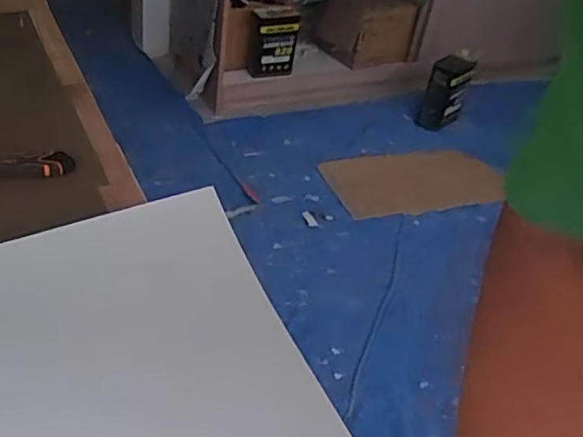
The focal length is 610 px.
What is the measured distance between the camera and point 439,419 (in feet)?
4.42

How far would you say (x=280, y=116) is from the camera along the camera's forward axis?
2314mm

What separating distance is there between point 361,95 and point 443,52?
13.96 inches

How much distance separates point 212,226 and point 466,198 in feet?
5.30

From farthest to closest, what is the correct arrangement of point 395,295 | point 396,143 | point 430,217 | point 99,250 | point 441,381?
point 396,143, point 430,217, point 395,295, point 441,381, point 99,250

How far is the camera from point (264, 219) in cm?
177.5

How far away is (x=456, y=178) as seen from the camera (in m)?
2.17

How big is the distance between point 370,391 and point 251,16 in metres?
1.36

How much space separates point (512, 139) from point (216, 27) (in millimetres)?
1059

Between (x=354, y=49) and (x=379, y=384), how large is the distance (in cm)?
141.9

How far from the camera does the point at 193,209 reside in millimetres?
715

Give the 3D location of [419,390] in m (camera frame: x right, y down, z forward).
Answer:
(0.263, 0.367, 1.410)

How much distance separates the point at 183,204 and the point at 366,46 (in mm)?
1858

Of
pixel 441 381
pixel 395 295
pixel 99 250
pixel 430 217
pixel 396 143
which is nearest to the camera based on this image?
pixel 99 250

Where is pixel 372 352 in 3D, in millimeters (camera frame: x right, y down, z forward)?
(175, 306, 1485)

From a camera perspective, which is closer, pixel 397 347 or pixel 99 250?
pixel 99 250

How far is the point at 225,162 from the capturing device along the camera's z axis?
6.528 feet

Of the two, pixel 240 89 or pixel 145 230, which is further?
pixel 240 89

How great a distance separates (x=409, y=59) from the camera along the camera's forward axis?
2.47 meters

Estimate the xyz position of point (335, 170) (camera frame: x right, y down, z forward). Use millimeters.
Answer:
(133, -161, 2050)

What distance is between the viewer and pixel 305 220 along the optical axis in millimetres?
1786

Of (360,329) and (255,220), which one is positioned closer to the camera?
(360,329)

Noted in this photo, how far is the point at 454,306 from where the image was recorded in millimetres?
1605
